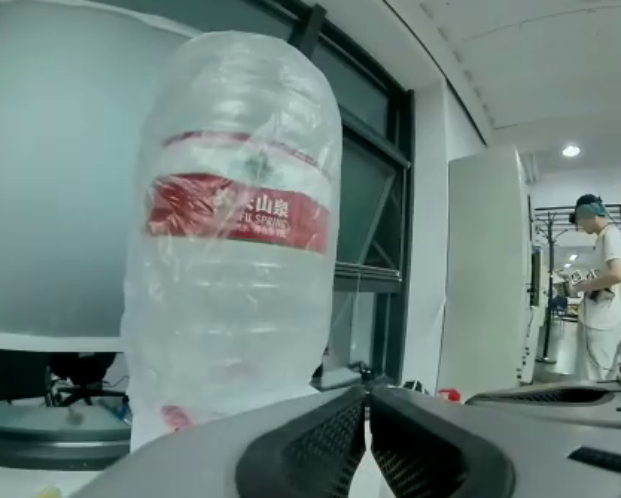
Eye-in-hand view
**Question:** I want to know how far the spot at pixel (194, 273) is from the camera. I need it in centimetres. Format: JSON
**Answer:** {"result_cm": 18.6}

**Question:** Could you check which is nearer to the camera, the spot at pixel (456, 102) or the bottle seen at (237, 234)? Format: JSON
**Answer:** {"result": "bottle seen at (237, 234)"}

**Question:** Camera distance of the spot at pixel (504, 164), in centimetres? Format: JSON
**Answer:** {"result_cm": 88.8}

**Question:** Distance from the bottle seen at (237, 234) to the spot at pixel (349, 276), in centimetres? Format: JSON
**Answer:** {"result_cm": 90.8}

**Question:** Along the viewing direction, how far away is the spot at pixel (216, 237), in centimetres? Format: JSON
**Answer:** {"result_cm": 19.3}

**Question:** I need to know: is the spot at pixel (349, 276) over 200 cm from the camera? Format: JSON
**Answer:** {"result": false}

